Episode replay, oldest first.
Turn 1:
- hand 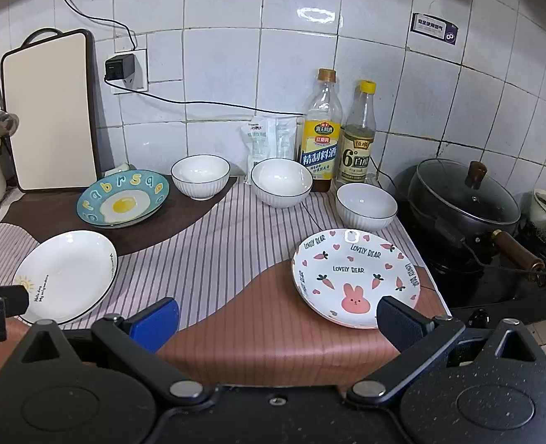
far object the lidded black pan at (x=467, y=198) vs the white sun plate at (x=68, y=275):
the lidded black pan
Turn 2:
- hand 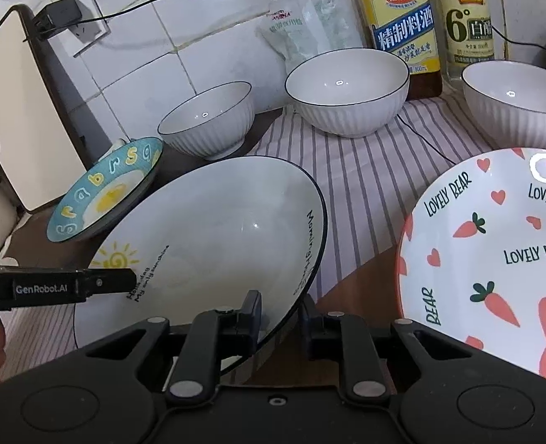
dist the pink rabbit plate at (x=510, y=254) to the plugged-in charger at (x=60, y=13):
542 mm
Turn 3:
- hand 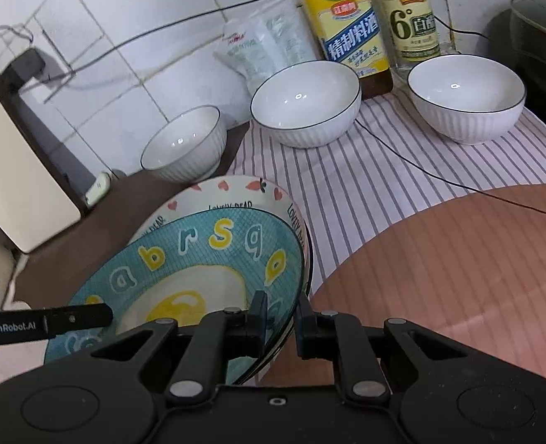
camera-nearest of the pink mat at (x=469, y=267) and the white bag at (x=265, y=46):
the pink mat
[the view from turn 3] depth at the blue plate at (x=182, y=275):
232 mm
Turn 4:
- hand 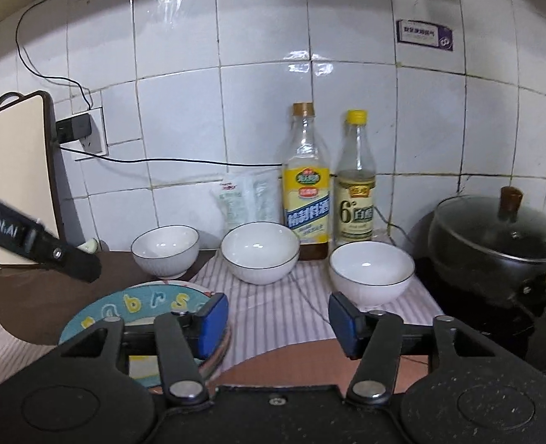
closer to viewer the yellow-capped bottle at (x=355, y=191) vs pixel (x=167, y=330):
pixel (x=167, y=330)
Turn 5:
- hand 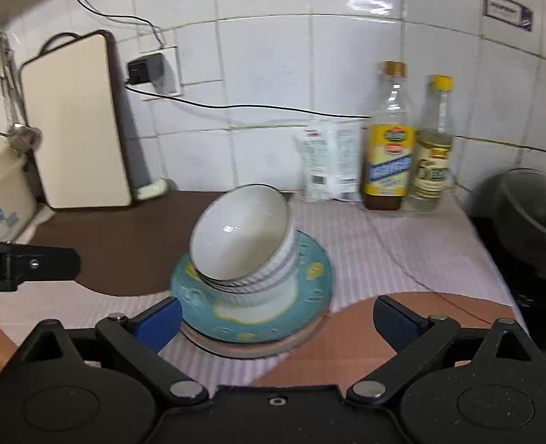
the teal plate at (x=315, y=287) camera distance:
364 mm
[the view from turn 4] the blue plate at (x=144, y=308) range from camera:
385 mm
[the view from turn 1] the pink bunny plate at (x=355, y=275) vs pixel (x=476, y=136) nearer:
the pink bunny plate at (x=355, y=275)
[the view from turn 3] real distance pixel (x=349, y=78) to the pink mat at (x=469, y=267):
227 mm
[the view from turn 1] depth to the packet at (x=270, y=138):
646 mm
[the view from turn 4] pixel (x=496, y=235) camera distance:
350 mm
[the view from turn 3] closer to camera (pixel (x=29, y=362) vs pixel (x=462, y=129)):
pixel (x=462, y=129)
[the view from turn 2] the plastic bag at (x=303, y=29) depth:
311 mm
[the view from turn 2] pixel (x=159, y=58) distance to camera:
377 mm
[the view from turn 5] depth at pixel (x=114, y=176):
567 mm
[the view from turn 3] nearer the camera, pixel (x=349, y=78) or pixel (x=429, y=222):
pixel (x=429, y=222)
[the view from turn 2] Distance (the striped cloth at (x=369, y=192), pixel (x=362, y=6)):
218 mm
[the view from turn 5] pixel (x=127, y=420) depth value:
42 mm
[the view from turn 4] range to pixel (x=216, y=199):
550 mm
